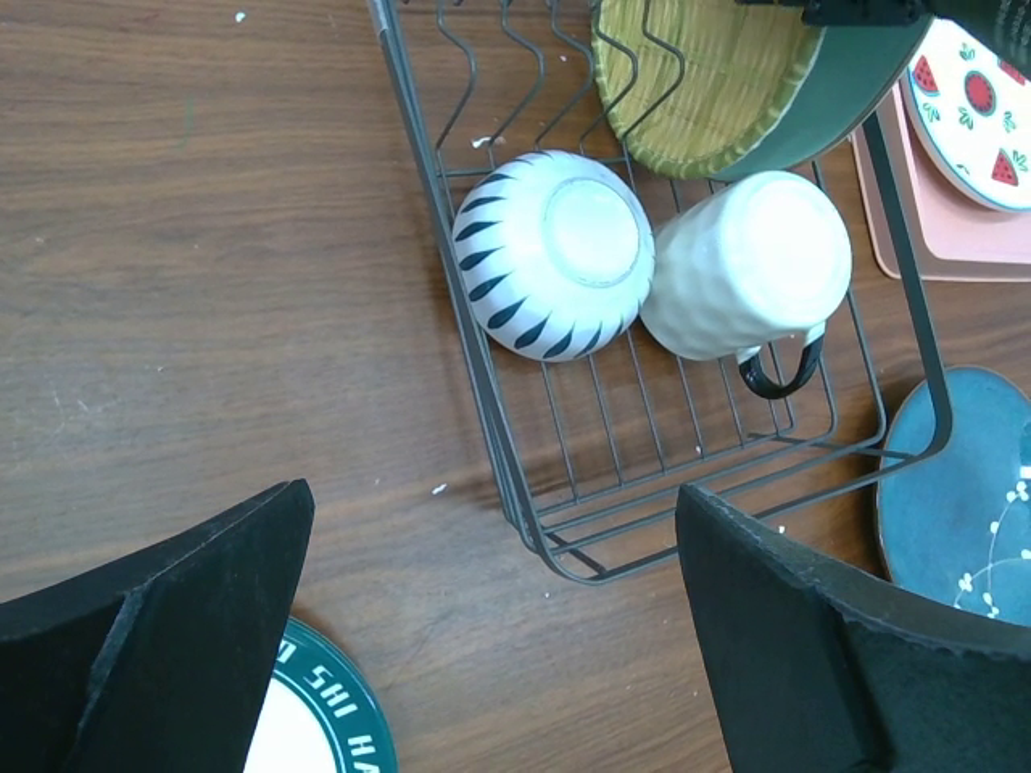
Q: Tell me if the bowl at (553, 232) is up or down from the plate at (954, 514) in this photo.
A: up
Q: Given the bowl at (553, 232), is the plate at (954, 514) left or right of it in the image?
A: right
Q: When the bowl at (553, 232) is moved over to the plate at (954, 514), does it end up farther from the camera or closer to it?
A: farther
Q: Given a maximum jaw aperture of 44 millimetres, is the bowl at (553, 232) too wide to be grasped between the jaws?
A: yes
